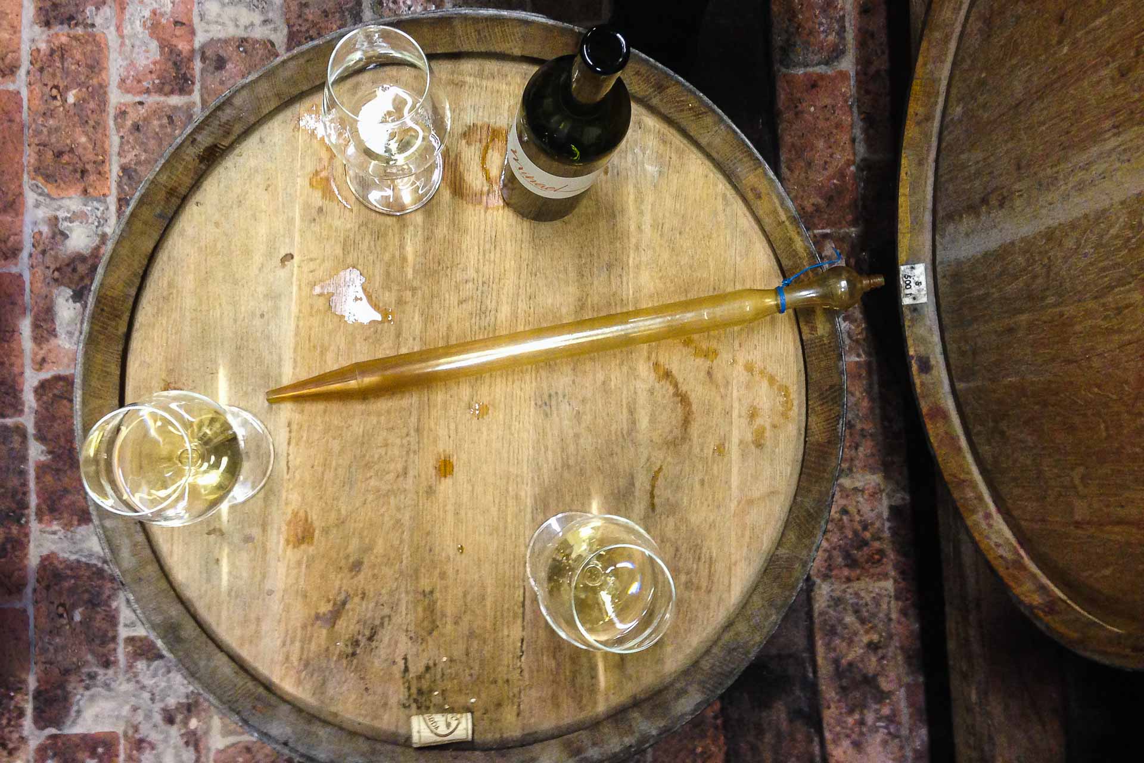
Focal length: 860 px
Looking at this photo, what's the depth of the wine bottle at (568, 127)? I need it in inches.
21.6 in
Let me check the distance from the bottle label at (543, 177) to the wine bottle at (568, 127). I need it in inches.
1.5 in
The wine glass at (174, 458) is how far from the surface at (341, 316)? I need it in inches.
6.2 in
